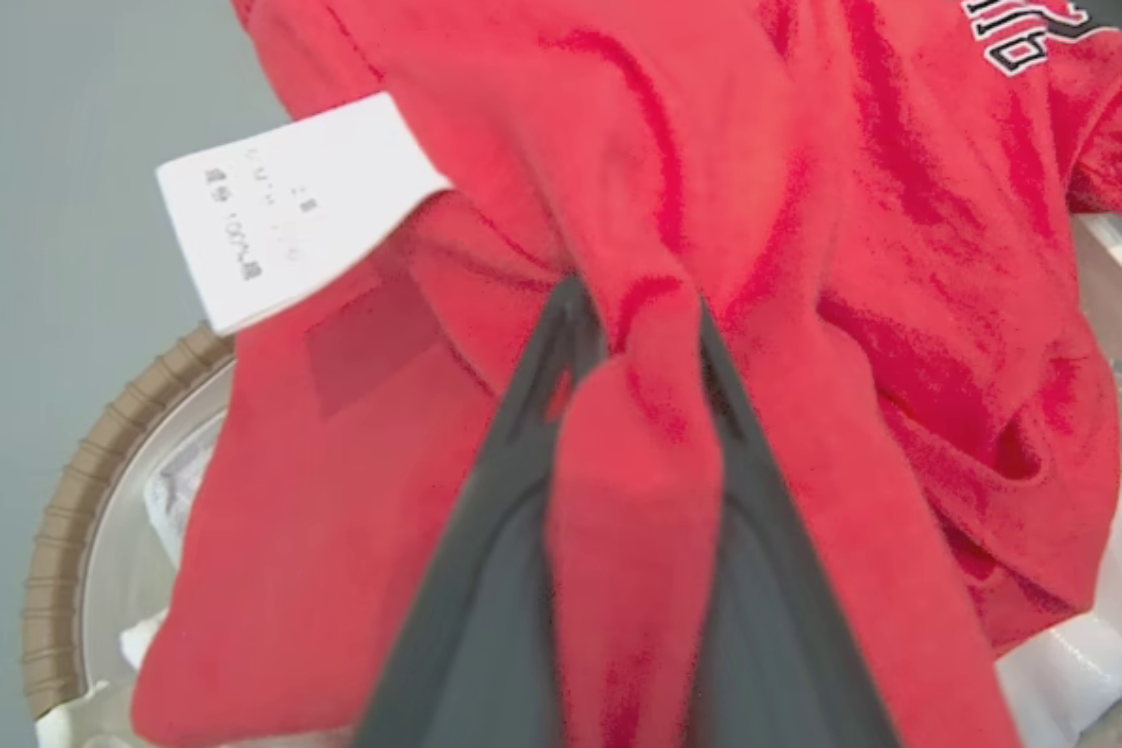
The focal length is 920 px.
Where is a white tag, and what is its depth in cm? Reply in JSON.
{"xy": [291, 199], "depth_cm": 11.8}
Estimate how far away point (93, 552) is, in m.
0.211
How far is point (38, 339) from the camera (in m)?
0.376
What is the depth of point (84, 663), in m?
0.204
